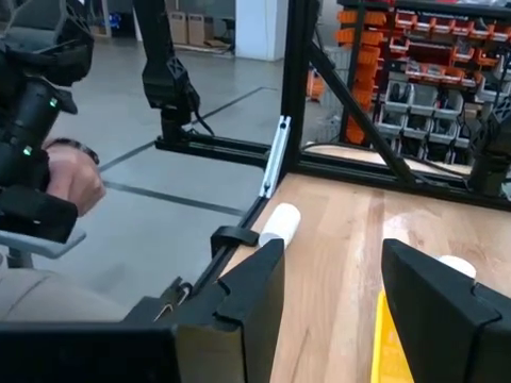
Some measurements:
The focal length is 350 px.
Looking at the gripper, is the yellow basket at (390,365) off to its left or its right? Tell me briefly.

right

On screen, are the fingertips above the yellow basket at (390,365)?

Yes.

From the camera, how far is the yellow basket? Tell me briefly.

The yellow basket sits about 31.2 centimeters away.

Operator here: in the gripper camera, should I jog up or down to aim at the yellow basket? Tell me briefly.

Down, as the camera sees it.

